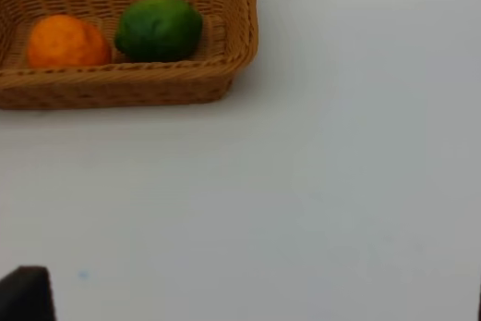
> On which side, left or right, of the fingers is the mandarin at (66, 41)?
That's left.
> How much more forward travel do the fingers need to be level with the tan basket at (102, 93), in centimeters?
Around 40.9 cm to go.
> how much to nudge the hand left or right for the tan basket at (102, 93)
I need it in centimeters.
Something like 12.9 cm to the left.
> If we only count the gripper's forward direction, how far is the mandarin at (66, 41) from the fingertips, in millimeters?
408 mm.
